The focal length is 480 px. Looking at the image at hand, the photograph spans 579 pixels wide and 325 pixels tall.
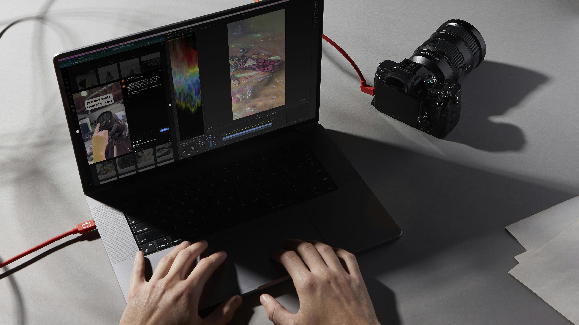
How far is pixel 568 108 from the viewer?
1.15 m

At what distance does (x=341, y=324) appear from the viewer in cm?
70

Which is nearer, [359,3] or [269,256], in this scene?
[269,256]

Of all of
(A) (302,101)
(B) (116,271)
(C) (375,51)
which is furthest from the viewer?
(C) (375,51)

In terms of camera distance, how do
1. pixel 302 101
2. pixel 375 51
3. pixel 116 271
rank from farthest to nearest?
pixel 375 51 > pixel 302 101 > pixel 116 271

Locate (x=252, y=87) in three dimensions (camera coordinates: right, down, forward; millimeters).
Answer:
(-68, -139, 883)

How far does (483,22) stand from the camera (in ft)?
4.65

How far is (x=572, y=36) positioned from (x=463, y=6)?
320mm

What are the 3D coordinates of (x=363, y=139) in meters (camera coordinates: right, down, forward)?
(0.17, -0.05, 1.08)

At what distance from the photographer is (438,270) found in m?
0.82

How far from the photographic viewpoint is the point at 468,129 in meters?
1.10

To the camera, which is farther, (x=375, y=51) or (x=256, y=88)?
(x=375, y=51)

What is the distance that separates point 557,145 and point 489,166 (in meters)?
0.18

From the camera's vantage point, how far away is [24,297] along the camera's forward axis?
772mm

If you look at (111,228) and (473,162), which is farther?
(473,162)

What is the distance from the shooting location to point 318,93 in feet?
3.24

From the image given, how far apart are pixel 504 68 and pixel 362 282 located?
81 cm

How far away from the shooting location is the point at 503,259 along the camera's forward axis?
2.74ft

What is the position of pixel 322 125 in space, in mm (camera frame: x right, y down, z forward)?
(77, -87, 1104)

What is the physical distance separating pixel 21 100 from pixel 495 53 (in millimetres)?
1237

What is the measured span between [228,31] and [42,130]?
1.83ft

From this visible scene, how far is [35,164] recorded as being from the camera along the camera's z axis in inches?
39.5

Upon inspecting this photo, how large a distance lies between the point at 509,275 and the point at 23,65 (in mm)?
1242
